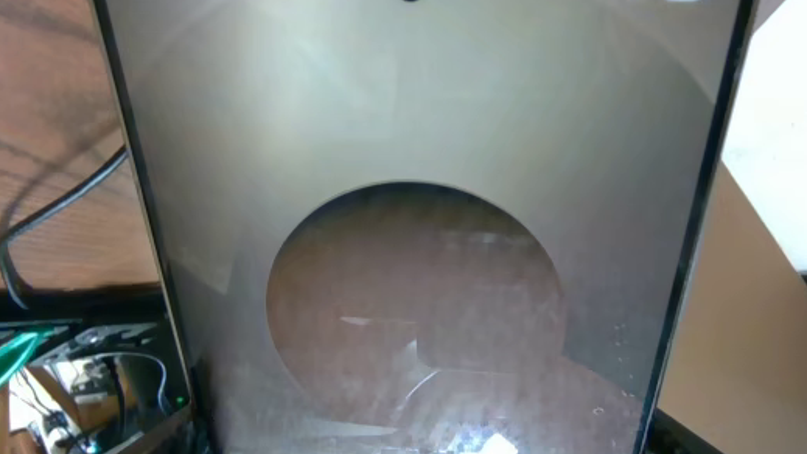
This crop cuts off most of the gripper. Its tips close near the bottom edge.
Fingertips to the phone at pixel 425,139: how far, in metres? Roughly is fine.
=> about 0.06 m
